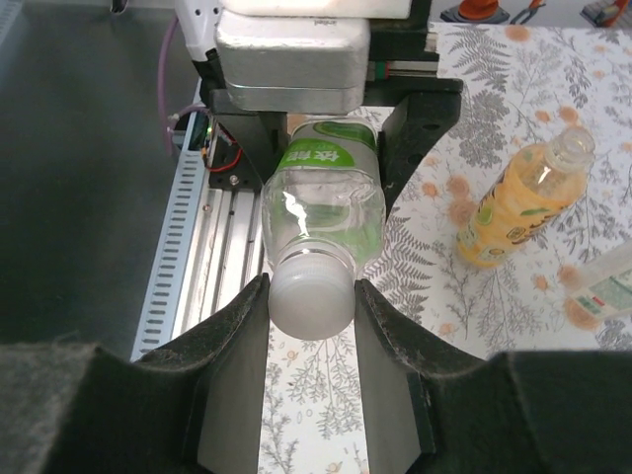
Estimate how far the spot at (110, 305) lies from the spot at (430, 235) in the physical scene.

39.6 cm

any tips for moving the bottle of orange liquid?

Grip it gently around the body and keep it upright so it doesn't spill.

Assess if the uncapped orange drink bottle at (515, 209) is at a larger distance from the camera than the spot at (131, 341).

no

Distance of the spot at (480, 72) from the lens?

60.6 cm

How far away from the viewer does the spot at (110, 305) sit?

45.4 cm

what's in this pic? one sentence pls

Two dark gripper fingers are at the white cap of a clear bottle held by another robot gripper, with more bottles on a leaf-patterned tablecloth to the right.

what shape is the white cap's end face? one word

Round

